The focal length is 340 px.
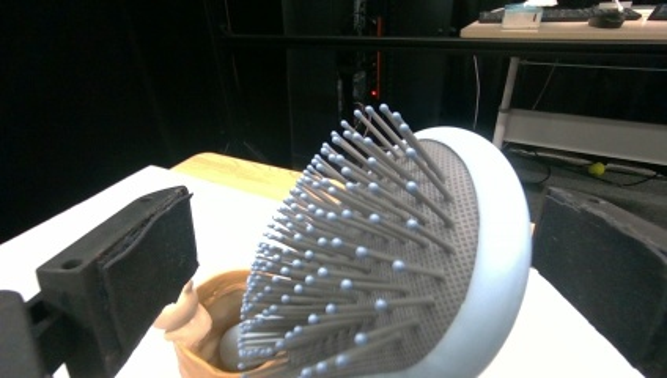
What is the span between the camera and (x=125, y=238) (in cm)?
6.6

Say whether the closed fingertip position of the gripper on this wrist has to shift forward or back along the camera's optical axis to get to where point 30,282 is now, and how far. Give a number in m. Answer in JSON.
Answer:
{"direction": "forward", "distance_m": 0.217}

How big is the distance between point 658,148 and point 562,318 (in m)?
1.503

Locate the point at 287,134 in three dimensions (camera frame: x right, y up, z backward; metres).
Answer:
(-0.195, 0.231, -1.465)

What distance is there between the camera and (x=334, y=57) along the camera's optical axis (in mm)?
1477

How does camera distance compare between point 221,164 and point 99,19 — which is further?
point 99,19

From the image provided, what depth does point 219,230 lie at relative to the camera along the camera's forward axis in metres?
0.382

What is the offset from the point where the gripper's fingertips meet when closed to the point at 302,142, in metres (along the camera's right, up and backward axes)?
(-0.141, 0.212, -1.412)

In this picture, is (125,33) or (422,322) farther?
(125,33)

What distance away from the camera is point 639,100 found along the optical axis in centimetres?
139.3

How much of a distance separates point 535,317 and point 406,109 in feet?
5.146

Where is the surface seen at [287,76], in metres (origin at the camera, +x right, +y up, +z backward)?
(-0.176, 0.435, -1.322)

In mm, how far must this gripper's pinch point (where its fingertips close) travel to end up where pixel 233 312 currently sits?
151

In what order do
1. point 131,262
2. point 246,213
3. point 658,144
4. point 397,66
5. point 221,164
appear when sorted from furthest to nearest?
1. point 397,66
2. point 658,144
3. point 221,164
4. point 246,213
5. point 131,262

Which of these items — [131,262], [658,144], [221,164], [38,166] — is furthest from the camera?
[658,144]

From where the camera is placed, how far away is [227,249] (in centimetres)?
35.6

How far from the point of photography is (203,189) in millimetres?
460

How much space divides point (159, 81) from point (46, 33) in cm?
35.3

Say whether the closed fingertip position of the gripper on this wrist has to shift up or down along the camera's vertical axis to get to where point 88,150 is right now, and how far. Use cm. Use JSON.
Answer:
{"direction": "up", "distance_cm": 12.9}

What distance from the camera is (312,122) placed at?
1.517 metres

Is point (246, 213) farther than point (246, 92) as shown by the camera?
No

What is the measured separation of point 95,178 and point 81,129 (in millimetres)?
167

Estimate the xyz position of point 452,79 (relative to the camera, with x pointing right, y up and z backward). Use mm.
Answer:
(526, 481, -1500)

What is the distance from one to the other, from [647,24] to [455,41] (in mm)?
543

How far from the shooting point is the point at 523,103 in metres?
1.573

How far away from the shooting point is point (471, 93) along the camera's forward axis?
150.5 centimetres

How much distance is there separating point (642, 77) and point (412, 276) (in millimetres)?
1829
